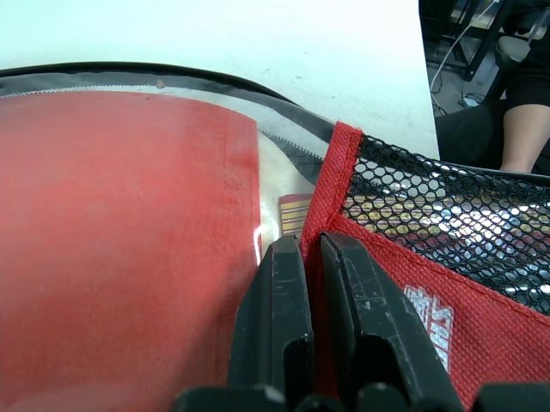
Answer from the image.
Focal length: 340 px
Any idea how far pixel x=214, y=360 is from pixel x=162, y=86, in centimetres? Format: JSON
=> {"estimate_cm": 13.0}
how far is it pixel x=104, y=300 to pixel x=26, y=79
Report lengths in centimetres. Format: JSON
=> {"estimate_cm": 12.9}
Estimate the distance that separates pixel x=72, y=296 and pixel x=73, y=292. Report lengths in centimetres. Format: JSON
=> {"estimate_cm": 0.1}
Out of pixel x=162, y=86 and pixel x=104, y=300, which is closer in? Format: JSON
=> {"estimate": "pixel x=104, y=300"}
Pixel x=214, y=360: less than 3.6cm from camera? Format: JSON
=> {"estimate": false}
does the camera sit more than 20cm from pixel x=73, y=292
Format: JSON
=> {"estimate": false}
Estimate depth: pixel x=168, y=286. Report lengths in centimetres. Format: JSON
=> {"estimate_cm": 8.7}
